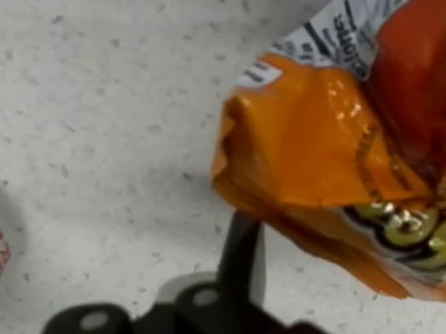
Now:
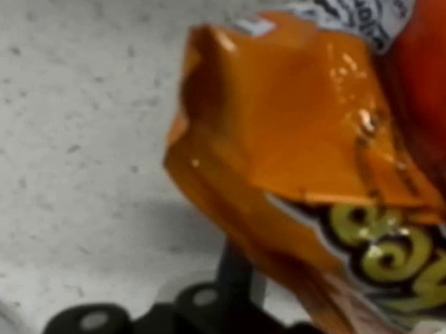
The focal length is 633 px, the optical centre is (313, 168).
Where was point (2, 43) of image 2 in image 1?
out of view
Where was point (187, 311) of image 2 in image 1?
on the gripper
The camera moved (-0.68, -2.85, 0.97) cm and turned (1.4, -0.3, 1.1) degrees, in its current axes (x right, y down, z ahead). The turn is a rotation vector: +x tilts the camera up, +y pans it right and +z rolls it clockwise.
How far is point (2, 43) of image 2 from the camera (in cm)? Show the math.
Match in image 1: out of view, so can't triangulate
Depth by eye: about 14.0 cm
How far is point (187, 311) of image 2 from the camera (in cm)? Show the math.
Match in image 1: it moves with the camera, so can't triangulate
Depth by eye: about 11.2 cm
